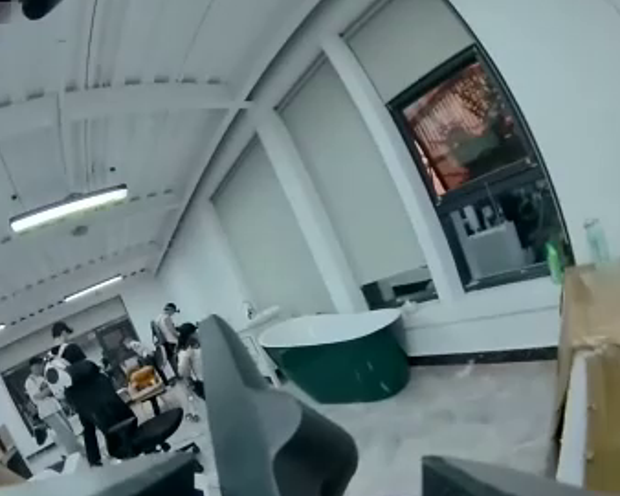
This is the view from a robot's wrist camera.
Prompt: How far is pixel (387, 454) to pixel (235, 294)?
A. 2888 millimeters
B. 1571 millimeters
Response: A.

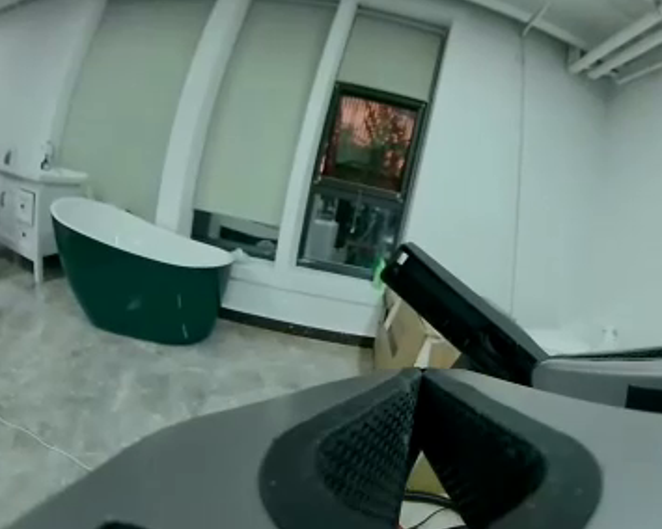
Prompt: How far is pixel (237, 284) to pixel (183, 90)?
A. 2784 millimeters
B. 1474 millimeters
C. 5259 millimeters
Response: B.

